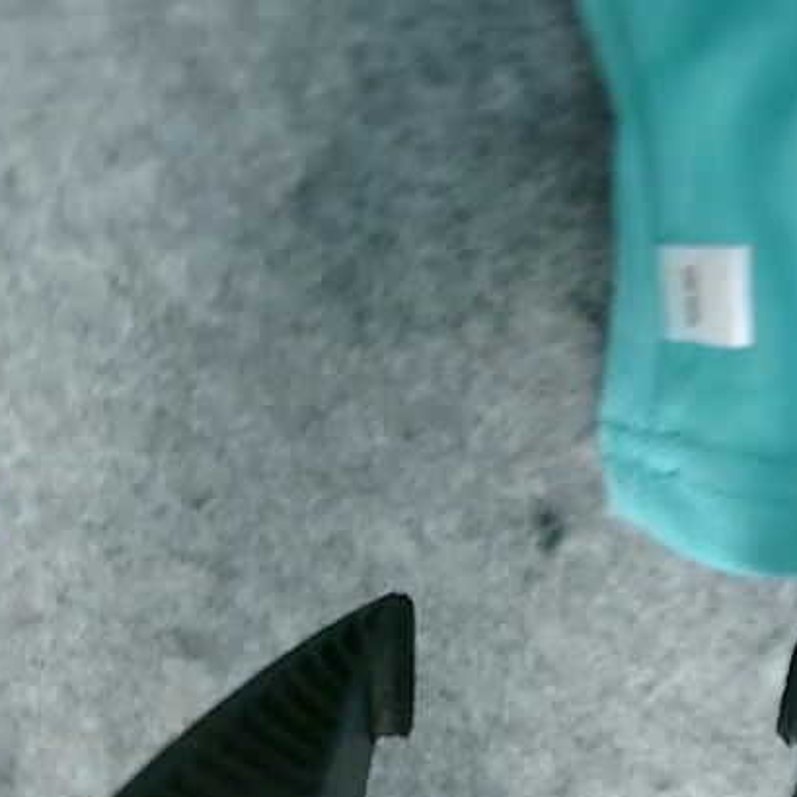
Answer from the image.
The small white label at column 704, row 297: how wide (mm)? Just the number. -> 16
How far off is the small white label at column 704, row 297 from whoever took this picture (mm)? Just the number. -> 155
